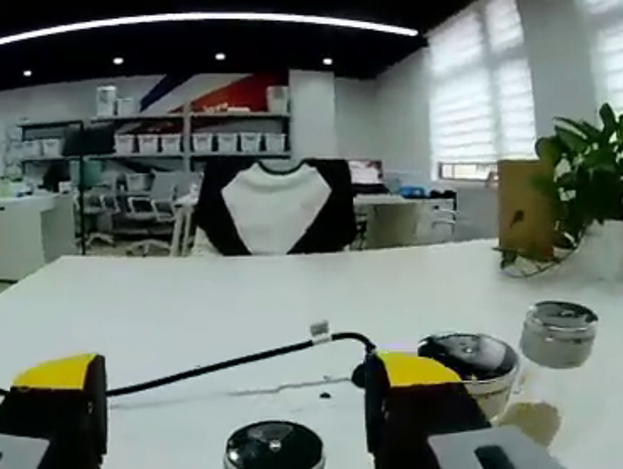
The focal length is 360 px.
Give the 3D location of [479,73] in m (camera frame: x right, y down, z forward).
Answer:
(1.713, -1.471, 2.969)

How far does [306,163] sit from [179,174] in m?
3.74

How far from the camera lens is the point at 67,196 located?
3128mm

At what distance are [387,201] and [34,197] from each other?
3.20 m

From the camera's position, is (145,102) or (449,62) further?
(145,102)

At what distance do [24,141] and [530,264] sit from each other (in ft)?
18.03

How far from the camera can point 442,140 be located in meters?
3.77

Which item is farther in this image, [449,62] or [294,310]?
[449,62]

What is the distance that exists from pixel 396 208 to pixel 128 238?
330.1 centimetres

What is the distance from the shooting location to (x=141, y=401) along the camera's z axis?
275mm

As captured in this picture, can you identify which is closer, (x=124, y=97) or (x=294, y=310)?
(x=294, y=310)

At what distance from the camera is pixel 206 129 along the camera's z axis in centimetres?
459.8

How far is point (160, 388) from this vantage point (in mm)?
302

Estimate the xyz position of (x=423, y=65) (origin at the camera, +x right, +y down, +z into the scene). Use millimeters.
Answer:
(1457, -1989, 3897)

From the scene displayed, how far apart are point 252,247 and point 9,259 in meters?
2.78

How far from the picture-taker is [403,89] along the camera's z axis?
4444mm

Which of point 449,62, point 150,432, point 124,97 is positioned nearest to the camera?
point 150,432

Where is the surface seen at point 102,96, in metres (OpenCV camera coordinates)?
(-2.865, -1.927, 4.104)

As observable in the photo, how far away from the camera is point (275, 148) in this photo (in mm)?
4781

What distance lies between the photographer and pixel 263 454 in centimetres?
13.1

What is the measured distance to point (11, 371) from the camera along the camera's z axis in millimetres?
254

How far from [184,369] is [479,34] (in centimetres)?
368.1

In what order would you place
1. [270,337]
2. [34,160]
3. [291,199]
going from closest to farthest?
1. [270,337]
2. [291,199]
3. [34,160]
